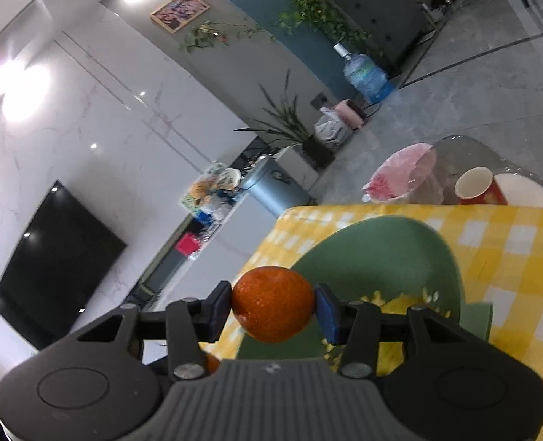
Query: Which of point (336, 207) and point (483, 223) is the camera farther from?
Options: point (336, 207) | point (483, 223)
Result: point (336, 207)
Query: Need depth of point (464, 212) from the camera. A rough figure will do.
Result: 0.2 metres
Query: Given point (409, 140) and point (248, 36), return the one closer to the camera.
Options: point (248, 36) | point (409, 140)
Result: point (409, 140)
Query: Tell me the distance between the camera and point (304, 107).
Options: 0.2 metres | 1.0 metres | 2.1 metres | 0.5 metres
Result: 2.1 metres
Query: In three-dimensional space, how far apart are point (409, 140) and point (68, 91)?
Options: 2.2 metres | 3.3 metres
Result: 2.2 metres
Query: depth of point (68, 91)
Options: 0.8 metres | 1.5 metres | 2.8 metres
Result: 1.5 metres
Query: what is distance between point (464, 212) and point (248, 36)
Options: 3.7 metres | 2.3 metres | 1.4 metres
Result: 2.3 metres
